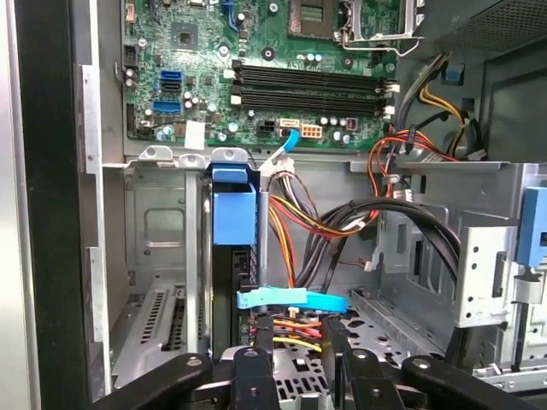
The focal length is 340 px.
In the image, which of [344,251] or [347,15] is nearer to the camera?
[347,15]

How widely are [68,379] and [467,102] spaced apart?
1.339ft

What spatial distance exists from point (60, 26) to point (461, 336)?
0.273m

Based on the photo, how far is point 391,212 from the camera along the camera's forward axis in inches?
11.63

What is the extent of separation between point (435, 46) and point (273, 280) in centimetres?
26.5

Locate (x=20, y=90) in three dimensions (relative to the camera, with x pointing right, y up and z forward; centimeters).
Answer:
(-9.8, 4.6, 12.9)

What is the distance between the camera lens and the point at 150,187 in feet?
1.009

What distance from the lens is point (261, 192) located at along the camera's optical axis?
17.9 cm

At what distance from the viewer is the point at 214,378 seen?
0.338 feet

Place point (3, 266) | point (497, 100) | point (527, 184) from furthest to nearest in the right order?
point (497, 100), point (527, 184), point (3, 266)

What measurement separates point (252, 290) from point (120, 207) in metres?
0.171

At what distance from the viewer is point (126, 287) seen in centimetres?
29.5

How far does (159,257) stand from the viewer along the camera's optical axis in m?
0.316

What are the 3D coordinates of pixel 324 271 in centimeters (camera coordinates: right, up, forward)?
(5.2, -6.3, 34.5)

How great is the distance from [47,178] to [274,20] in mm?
242

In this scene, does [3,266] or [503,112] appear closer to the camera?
[3,266]

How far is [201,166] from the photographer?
0.529ft

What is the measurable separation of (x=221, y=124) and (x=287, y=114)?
0.197 feet

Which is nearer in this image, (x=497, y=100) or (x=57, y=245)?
(x=57, y=245)

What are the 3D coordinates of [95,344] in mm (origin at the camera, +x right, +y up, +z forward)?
(-81, -62, 152)

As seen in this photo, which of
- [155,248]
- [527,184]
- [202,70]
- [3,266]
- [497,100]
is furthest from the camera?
[497,100]

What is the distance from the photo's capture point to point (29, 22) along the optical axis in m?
0.127

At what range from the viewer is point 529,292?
0.660 ft
